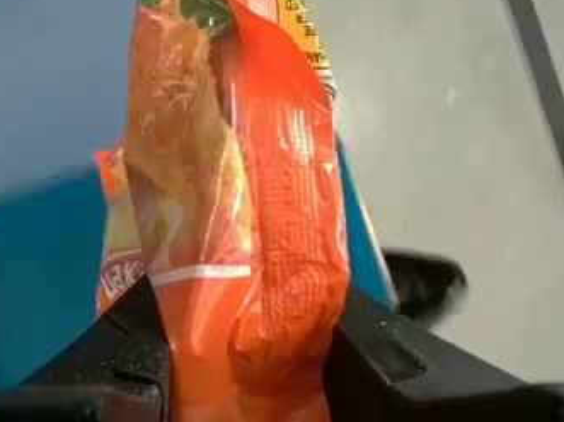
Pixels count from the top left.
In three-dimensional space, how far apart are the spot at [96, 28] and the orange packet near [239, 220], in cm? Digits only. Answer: 22.1
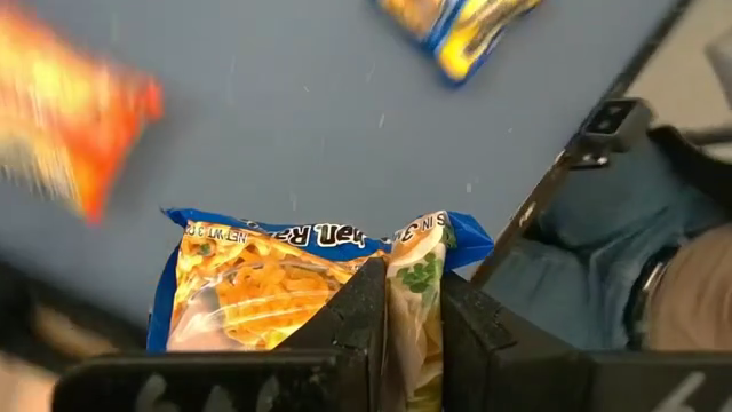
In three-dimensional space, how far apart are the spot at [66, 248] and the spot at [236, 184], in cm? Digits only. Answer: 14.9
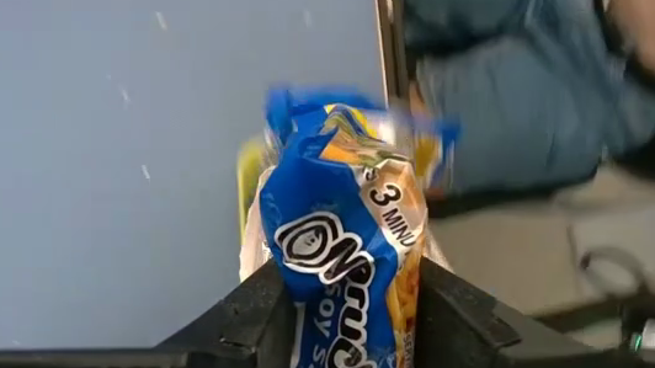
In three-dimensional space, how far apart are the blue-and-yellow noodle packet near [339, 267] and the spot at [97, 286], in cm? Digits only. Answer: 25.3
